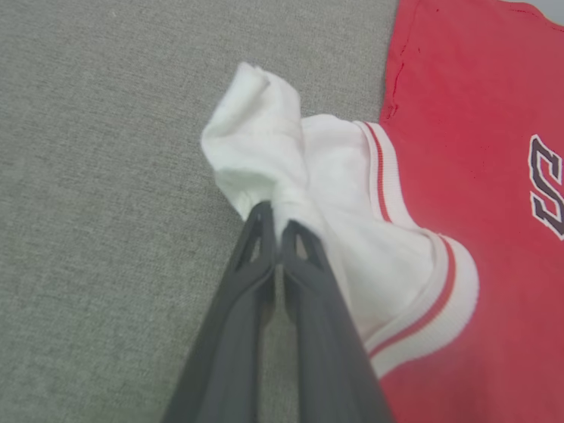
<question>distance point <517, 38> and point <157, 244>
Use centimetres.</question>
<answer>34.2 centimeters</answer>
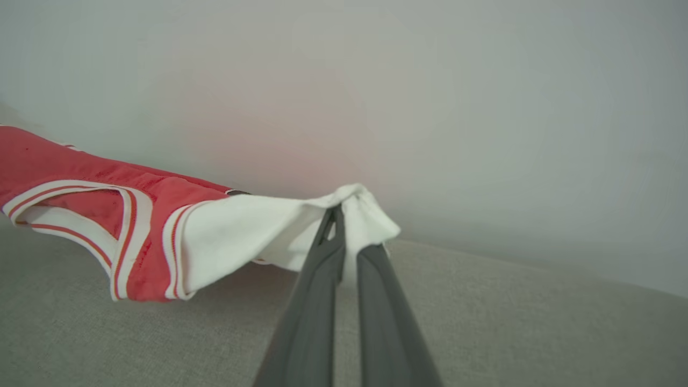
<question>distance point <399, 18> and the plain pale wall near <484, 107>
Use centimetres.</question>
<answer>13.5 centimeters</answer>
